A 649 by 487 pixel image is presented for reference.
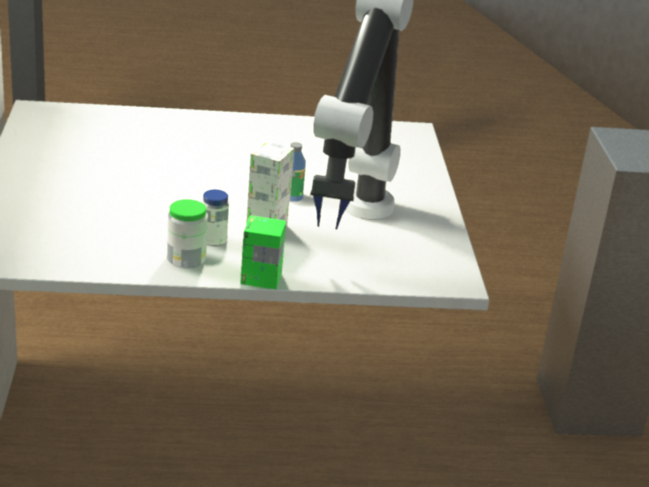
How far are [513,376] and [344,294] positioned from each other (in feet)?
4.820

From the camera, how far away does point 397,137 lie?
3.255 m

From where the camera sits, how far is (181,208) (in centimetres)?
253.1

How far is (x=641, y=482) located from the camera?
345.0 centimetres

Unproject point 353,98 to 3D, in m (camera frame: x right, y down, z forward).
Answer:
(0.060, -0.302, 2.474)

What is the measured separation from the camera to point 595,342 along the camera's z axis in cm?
344.5

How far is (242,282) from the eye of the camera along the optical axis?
8.298 ft

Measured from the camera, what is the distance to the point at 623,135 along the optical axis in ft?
11.030

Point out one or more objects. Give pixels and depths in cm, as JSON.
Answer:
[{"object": "box", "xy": [263, 252], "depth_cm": 248.6}]

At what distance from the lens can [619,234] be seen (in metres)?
3.267

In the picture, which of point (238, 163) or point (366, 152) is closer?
point (366, 152)

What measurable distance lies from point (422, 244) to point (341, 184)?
31.2 centimetres

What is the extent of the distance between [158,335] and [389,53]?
161.5cm

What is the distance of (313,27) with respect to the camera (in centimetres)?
656.3

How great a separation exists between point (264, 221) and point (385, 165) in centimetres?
39.1

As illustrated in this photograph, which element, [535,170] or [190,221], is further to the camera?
[535,170]

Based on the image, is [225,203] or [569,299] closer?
[225,203]

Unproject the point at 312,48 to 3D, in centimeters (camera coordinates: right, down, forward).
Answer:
(-6.2, -103.1, 628.0)
